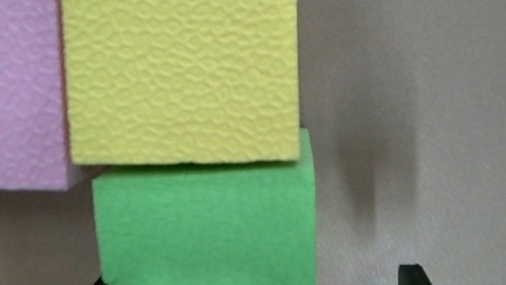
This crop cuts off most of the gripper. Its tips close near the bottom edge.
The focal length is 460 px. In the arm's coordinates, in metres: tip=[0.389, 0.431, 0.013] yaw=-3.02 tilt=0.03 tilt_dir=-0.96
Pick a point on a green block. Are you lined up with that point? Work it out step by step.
Green block: pixel (207, 248)
Going straight down, the gripper lands at: (265, 271)
Offset right in the picture ≈ -0.012 m
Offset up in the picture ≈ 0.026 m
Picture right, in the arm's axes = (cos(yaw), sin(yaw)) = (cos(-3.02), sin(-3.02)) = (-0.993, -0.121)
Picture up, in the arm's axes = (-sin(yaw), cos(yaw)) = (0.121, -0.993)
Move = offset right × picture right + offset up × picture up = -0.012 × (-0.993, -0.121) + 0.026 × (0.121, -0.993) = (0.015, -0.024) m
New position = tip + move = (0.389, 0.431) + (0.015, -0.024) = (0.404, 0.407) m
Distance to move = √(0.015² + (-0.024)²) = 0.028 m
Lined up (within 0.02 m)? 0.028 ≥ 0.02, so no
